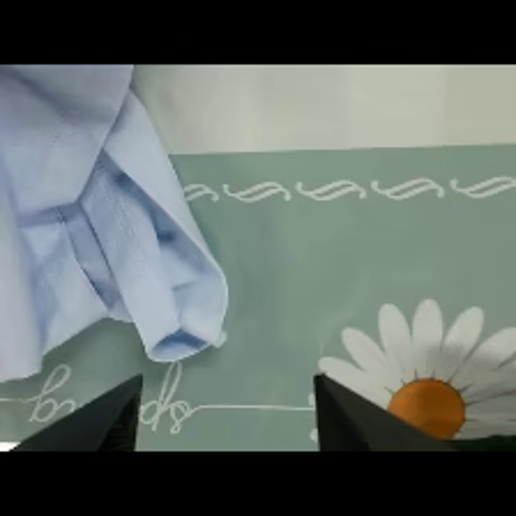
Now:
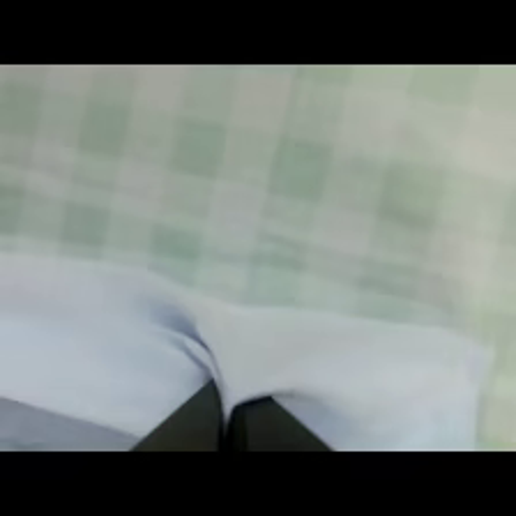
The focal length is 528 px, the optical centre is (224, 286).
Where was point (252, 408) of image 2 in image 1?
on the gripper
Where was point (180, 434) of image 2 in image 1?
on the gripper
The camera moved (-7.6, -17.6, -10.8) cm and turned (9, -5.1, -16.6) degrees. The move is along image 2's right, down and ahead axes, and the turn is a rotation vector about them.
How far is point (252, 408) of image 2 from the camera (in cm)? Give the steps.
In image 1: it moves with the camera, so can't triangulate
Estimated depth ≈ 16.0 cm
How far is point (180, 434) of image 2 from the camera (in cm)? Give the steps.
In image 1: it moves with the camera, so can't triangulate
Estimated depth ≈ 14.0 cm
